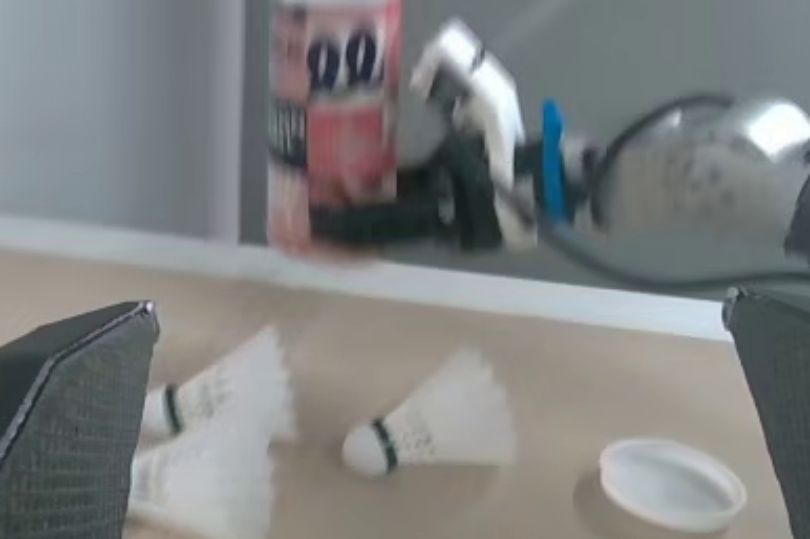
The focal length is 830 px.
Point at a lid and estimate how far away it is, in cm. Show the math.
Pixel: (672, 485)
Edges: (601, 462), (742, 509)
Size in the image = sqrt((742 - 601)^2 + (509 - 462)^2) = 149 px
Actual size: about 6.4 cm
Depth = focal length * actual size / size in the image = 830 * 6.4 / 149 = 35.7 cm
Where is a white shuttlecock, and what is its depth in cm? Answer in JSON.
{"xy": [452, 422], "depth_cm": 38.7}
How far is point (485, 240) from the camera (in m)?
0.438
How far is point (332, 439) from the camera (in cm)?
41.8
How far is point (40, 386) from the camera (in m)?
0.071
